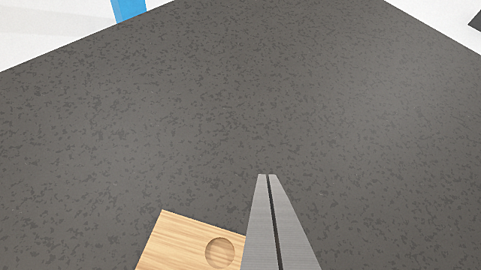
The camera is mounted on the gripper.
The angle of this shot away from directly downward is 34 degrees.
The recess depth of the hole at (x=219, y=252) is 0.008 m.
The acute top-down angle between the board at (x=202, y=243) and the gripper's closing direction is 15 degrees.
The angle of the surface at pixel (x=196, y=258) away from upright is 90 degrees.
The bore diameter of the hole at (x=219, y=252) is 0.036 m.
